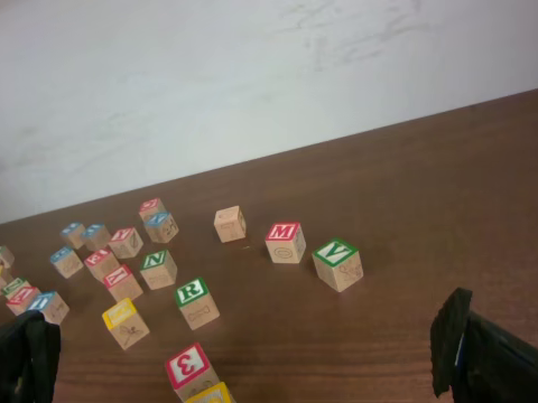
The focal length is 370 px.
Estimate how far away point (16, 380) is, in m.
0.078
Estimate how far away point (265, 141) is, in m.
0.620
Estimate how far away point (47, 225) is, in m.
0.721
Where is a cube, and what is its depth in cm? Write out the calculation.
Pixel: (286, 239)
Edges: (285, 223), (285, 262)
Apparent span = 262 - 223 = 39 px
Real span: about 4.0 cm
Distance = focal length * real span / apparent span = 370 * 4.0 / 39 = 37.9 cm
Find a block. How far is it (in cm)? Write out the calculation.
Pixel: (337, 263)
Edges: (325, 244), (352, 284)
Apparent span = sqrt((352 - 325)^2 + (284 - 244)^2) = 48 px
Real span: about 4.1 cm
Distance = focal length * real span / apparent span = 370 * 4.1 / 48 = 31.6 cm
